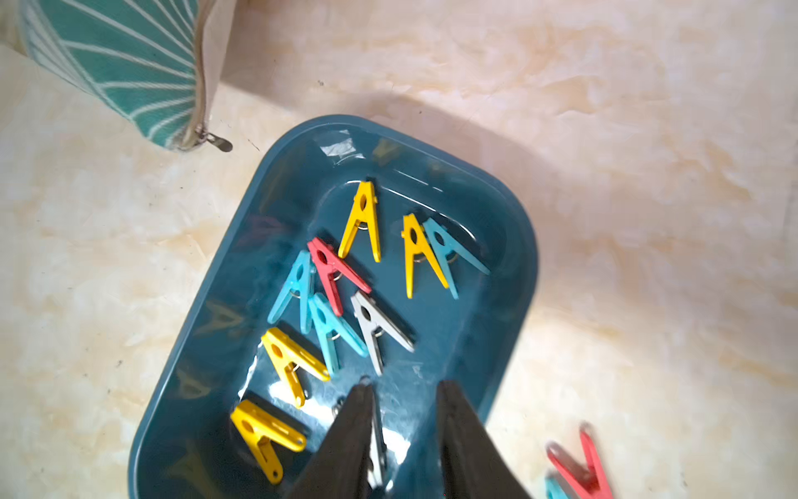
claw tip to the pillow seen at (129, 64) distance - 7.3 inches
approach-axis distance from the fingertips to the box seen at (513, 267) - 3.4 inches
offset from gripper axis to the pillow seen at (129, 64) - left: 5.1 inches and up: 4.0 inches
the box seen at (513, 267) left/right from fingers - right: 2.5 inches
